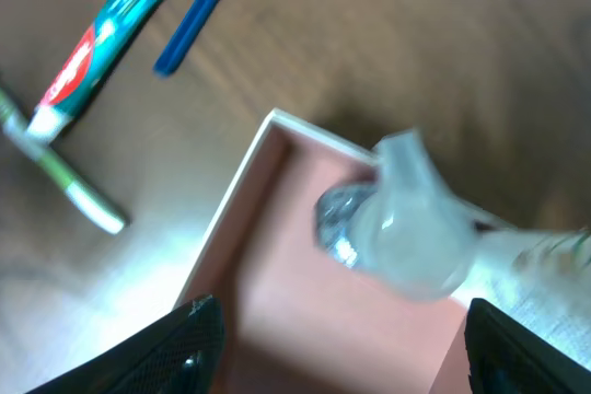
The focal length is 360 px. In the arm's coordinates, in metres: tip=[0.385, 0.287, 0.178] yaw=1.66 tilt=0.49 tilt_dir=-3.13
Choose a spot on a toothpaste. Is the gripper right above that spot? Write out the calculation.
Toothpaste: pixel (122, 15)
Spot straight below the gripper: (330, 254)
Gap right in the picture ≈ -0.160 m
Gap up in the picture ≈ 0.180 m
Picture right, in the arm's axes = (cos(yaw), sin(yaw)) = (cos(1.66), sin(1.66)) = (-0.089, 0.996)
Picture up, in the arm's axes = (-sin(yaw), cos(yaw)) = (-0.996, -0.089)
Move = gap right * picture right + gap up * picture up = -0.160 * (-0.089, 0.996) + 0.180 * (-0.996, -0.089) = (-0.165, -0.175) m
Goal = tip + move = (0.385, 0.287) + (-0.165, -0.175) = (0.220, 0.112) m
Length of the move = sqrt((-0.165)^2 + (-0.175)^2) = 0.241 m
Lined up (within 0.02 m)? 0.241 >= 0.02, so no
